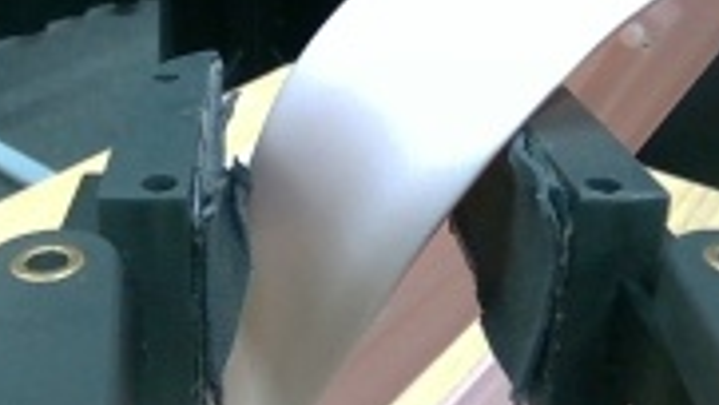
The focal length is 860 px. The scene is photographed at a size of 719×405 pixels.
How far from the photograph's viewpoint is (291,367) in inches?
4.03

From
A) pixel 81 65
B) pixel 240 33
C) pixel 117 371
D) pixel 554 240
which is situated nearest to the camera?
pixel 117 371

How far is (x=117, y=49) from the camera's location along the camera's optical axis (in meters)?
2.40

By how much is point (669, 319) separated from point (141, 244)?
0.05m

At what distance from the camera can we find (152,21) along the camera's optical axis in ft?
8.47

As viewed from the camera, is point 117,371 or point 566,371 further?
point 566,371

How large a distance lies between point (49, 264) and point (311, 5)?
60.59 inches

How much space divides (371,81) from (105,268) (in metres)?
0.04

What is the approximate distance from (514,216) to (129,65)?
2343 millimetres

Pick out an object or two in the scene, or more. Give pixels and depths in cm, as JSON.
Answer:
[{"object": "lid", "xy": [546, 9], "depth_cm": 9.4}]

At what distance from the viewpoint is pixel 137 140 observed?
0.288 ft

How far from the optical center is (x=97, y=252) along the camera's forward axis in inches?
2.88

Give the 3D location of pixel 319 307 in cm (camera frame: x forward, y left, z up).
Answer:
(9.7, 0.5, -1.2)

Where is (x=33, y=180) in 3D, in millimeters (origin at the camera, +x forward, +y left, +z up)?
(1729, 677, 45)

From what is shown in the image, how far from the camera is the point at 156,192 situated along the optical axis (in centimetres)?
8.1

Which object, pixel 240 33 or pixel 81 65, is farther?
pixel 81 65

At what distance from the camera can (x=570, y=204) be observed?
0.08 m

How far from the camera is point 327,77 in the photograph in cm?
9.7
